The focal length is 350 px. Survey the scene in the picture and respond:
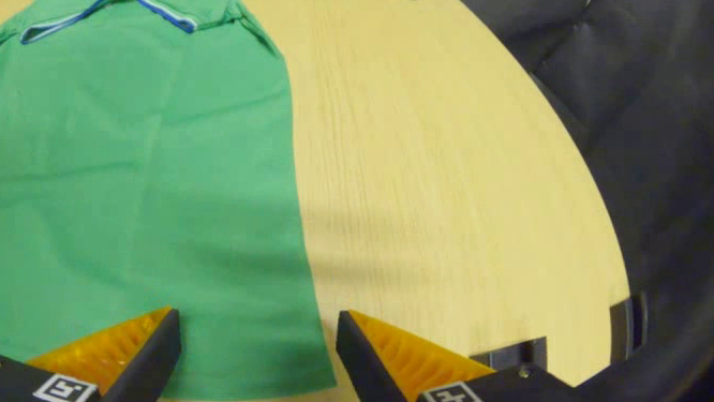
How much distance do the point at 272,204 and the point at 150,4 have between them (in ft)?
1.00

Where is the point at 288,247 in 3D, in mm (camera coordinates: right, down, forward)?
(-37, 29, 188)

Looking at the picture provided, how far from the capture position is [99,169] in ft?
0.55

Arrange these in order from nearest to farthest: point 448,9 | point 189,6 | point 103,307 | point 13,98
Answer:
point 103,307, point 13,98, point 189,6, point 448,9

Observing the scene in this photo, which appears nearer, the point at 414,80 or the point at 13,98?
the point at 13,98

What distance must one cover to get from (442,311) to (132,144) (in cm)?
23.1

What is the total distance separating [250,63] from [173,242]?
7.43 inches

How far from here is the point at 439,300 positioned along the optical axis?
201mm

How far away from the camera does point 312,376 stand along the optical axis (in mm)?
155

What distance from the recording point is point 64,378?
58 mm

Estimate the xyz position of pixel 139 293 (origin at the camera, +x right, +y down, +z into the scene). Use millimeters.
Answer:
(-106, 57, 145)

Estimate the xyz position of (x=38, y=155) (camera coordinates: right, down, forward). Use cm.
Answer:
(-20.7, -2.8, 15.3)

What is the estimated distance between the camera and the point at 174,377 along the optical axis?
13.1cm

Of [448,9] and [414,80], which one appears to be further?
[448,9]

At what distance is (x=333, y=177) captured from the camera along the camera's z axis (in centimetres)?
22.5

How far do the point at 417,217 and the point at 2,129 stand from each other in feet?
1.03

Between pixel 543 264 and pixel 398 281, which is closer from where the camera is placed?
pixel 398 281

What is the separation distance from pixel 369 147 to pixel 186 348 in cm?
19.2

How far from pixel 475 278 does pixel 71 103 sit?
325 millimetres

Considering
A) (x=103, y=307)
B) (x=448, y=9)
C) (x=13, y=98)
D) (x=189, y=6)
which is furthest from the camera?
(x=448, y=9)

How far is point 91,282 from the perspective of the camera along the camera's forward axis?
136 mm

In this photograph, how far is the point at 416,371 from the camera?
10.4 cm

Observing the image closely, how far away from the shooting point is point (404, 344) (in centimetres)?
12.5
